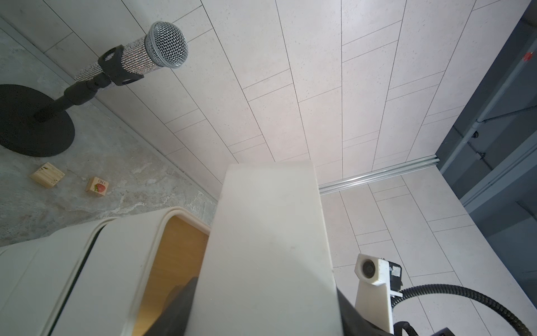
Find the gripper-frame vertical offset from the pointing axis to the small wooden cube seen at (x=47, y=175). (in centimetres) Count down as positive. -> 5.2
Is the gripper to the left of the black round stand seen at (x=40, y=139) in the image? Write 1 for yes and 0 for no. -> 0
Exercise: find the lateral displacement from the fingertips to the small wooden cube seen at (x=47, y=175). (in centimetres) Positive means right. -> -35.8
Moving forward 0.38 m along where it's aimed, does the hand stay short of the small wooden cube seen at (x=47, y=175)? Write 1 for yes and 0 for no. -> 0
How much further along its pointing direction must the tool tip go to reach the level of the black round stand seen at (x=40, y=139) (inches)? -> 9.8
